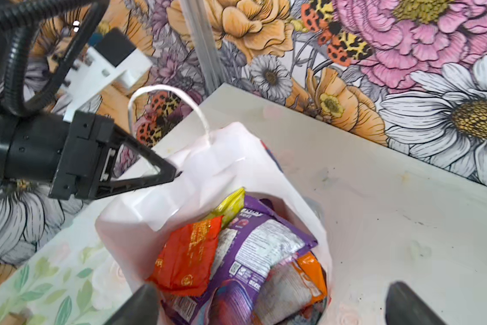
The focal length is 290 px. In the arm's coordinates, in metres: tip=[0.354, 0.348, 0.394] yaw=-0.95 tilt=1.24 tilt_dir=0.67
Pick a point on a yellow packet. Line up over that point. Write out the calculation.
Yellow packet: at (230, 207)
Going straight down, the gripper lands: below the image
Error right in the image ≈ -0.085 m
Error up in the image ≈ 0.179 m
Image right, in the arm's axes = (cos(yaw), sin(yaw)) = (cos(-0.95), sin(-0.95)) = (0.582, -0.813)
Image up, in the arm's axes = (-sin(yaw), cos(yaw)) = (0.813, 0.582)
Move = error right × image right + error up × image up = -0.085 × (0.582, -0.813) + 0.179 × (0.813, 0.582) = (0.096, 0.173) m
New position = tip + move = (0.354, 0.348) + (0.096, 0.173) = (0.450, 0.521) m
Distance to move = √(0.096² + 0.173²) = 0.198 m
Lined up to begin with (within 0.02 m)? 0.198 ≥ 0.02, so no
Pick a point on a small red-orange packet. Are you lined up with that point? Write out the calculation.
Small red-orange packet: at (181, 275)
Going straight down, the gripper lands: below the image
Error right in the image ≈ -0.119 m
Error up in the image ≈ 0.084 m
Image right, in the arm's axes = (cos(yaw), sin(yaw)) = (cos(-0.95), sin(-0.95)) = (0.582, -0.813)
Image up, in the arm's axes = (-sin(yaw), cos(yaw)) = (0.813, 0.582)
Move = error right × image right + error up × image up = -0.119 × (0.582, -0.813) + 0.084 × (0.813, 0.582) = (-0.001, 0.146) m
New position = tip + move = (0.354, 0.348) + (-0.001, 0.146) = (0.353, 0.494) m
Distance to move = √((-0.001)² + 0.146²) = 0.146 m
Lined up (within 0.02 m)? 0.146 ≥ 0.02, so no
